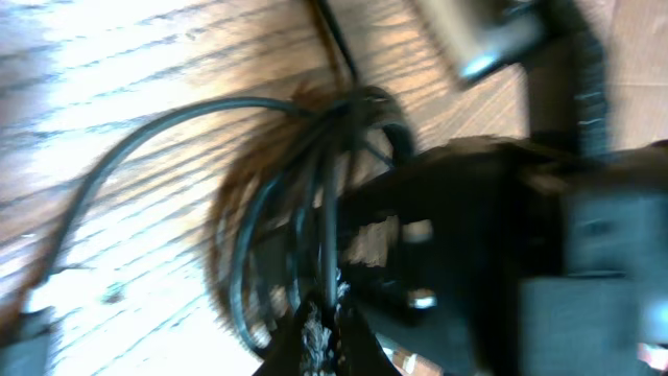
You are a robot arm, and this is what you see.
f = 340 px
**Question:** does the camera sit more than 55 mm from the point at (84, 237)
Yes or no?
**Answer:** yes

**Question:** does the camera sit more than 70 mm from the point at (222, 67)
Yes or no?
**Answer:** yes

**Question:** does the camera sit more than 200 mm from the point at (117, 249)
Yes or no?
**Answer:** no

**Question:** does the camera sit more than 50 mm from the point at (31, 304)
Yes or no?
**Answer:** yes

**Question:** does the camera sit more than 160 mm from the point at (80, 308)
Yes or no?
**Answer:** no

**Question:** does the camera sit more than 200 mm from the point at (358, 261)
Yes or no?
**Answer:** no

